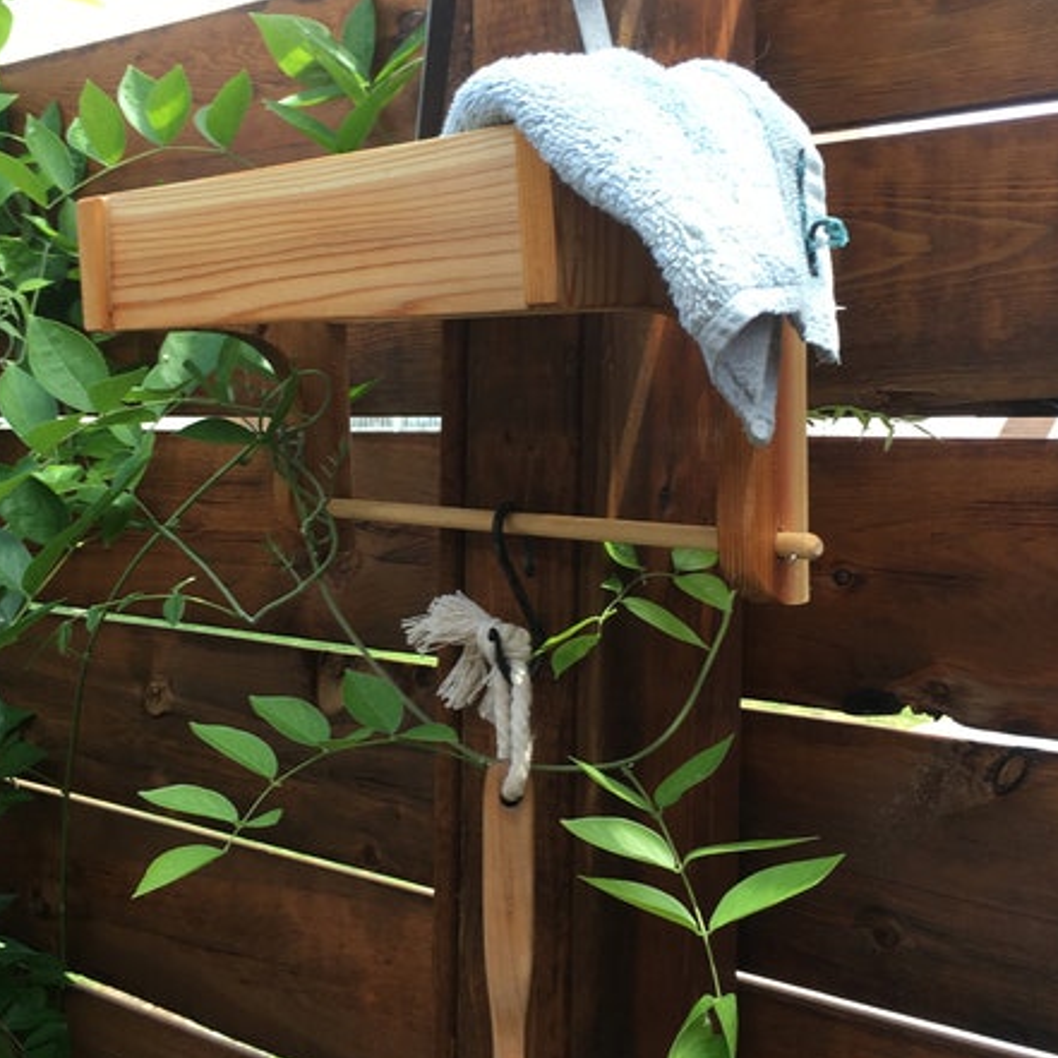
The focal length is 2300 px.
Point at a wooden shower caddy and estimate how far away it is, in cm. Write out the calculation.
Position in the image: (437, 269)
Edge pixels: (92, 197), (804, 464)
Size in the image = √((804 - 92)² + (464 - 197)²) = 760 px
Physical size ≈ 35.2 cm
Depth = focal length · physical size / size in the image = 2300 · 35.2 / 760 = 106.5 cm
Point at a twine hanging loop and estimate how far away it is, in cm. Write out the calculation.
Position in the image: (485, 675)
Edge pixels: (445, 593), (526, 785)
Size in the image = √((526 - 445)² + (785 - 593)²) = 208 px
Physical size ≈ 10.7 cm
Depth = focal length · physical size / size in the image = 2300 · 10.7 / 208 = 118.3 cm
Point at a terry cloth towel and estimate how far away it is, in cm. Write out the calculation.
Position in the image: (689, 193)
Edge pixels: (555, 58), (833, 361)
Size in the image = √((833 - 555)² + (361 - 58)²) = 411 px
Physical size ≈ 17.8 cm
Depth = focal length · physical size / size in the image = 2300 · 17.8 / 411 = 99.6 cm
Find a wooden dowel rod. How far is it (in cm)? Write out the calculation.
Position in the image: (560, 526)
Edge pixels: (329, 507), (819, 545)
Size in the image = √((819 - 329)² + (545 - 507)²) = 491 px
Physical size ≈ 24.2 cm
Depth = focal length · physical size / size in the image = 2300 · 24.2 / 491 = 113.4 cm
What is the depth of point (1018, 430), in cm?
124.1
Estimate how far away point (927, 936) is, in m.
1.270
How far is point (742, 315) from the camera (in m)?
0.967
